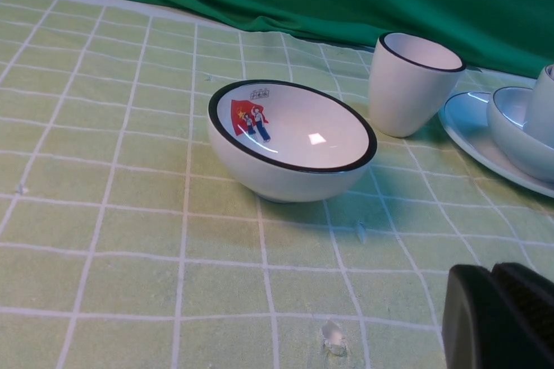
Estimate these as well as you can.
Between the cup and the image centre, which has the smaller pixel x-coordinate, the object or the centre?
The centre.
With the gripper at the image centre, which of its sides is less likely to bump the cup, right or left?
Left.
